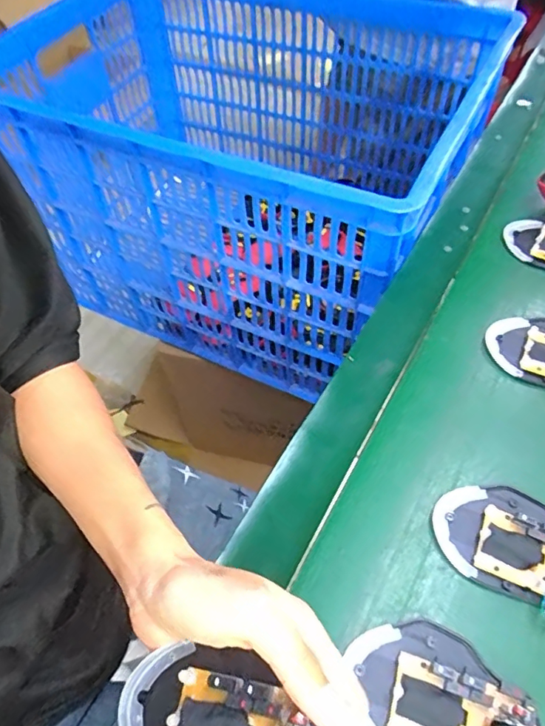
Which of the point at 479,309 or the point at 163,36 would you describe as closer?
the point at 479,309

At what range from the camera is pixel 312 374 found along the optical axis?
76.2 centimetres

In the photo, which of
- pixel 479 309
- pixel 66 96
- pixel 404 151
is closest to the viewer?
pixel 479 309

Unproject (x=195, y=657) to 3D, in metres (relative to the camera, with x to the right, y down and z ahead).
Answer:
(-0.041, 0.156, 0.262)

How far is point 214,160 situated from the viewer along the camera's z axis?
20.66 inches

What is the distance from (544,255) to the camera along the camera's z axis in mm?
497

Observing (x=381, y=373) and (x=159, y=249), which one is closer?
(x=381, y=373)

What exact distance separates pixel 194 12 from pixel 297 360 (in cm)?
63.2

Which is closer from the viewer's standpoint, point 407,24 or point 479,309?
point 479,309

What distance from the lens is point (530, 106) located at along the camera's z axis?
667mm

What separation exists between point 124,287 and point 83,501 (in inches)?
22.30

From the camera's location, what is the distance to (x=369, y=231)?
0.50 m

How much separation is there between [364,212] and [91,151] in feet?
1.17

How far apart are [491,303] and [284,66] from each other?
2.103ft

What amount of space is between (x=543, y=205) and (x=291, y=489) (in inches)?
15.98

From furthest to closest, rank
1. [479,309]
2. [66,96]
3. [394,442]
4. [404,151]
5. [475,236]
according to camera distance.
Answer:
[404,151], [66,96], [475,236], [479,309], [394,442]

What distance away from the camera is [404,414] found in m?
0.41

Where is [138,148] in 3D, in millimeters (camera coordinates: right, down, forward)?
(-151, -241, 573)

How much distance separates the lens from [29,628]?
0.29 metres

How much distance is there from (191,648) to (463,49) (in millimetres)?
826

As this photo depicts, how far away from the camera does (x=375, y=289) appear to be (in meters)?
0.56

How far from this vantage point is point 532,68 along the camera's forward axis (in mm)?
744

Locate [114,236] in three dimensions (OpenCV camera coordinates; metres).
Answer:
(-0.231, -0.185, 0.738)
